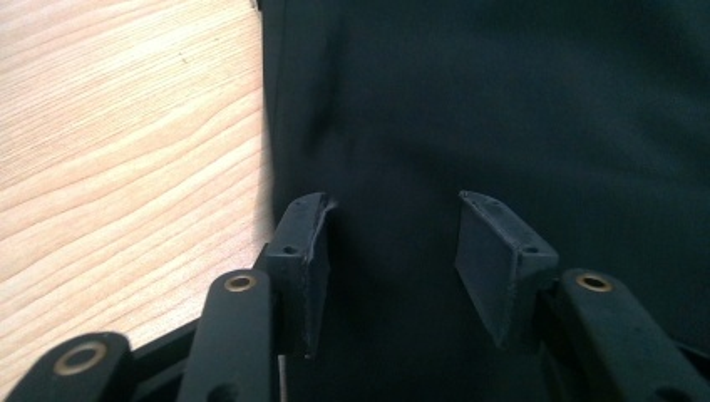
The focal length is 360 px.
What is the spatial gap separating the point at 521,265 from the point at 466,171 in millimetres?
67

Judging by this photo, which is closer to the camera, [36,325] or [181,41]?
[36,325]

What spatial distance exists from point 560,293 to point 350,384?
59 millimetres

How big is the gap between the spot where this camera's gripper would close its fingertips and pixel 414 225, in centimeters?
1.4

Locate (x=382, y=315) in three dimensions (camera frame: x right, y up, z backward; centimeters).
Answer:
(0.8, -3.3, -10.5)

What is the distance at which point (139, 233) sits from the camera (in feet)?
0.48

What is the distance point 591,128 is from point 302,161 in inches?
4.42

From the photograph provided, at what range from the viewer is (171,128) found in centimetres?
16.4

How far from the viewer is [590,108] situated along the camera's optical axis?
0.473 feet

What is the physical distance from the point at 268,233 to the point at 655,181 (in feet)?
0.45

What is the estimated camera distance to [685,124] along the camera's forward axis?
0.432ft

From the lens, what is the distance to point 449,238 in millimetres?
119

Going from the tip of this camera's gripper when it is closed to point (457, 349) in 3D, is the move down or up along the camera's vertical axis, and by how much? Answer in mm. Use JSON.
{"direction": "down", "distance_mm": 33}

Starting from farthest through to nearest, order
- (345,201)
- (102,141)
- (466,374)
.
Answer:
(102,141) → (345,201) → (466,374)

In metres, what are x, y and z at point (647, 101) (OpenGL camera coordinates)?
(0.115, 0.040, -0.142)

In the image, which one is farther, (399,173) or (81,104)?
(81,104)

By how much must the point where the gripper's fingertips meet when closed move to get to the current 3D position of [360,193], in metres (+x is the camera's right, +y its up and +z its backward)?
(-0.008, 0.010, -0.017)

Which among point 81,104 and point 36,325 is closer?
point 36,325

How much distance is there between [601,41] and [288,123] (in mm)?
145

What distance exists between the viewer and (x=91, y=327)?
132mm

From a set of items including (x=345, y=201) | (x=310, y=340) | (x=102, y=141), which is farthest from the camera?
(x=102, y=141)

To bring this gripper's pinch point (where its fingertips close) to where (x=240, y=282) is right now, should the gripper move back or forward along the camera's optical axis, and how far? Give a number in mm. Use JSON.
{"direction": "back", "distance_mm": 44}

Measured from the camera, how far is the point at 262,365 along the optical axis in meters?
0.05

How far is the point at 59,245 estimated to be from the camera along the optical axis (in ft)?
0.48

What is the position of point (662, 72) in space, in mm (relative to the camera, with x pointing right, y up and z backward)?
(127, 53, -149)

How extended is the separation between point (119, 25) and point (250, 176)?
12.7 cm

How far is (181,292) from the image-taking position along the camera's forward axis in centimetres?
13.5
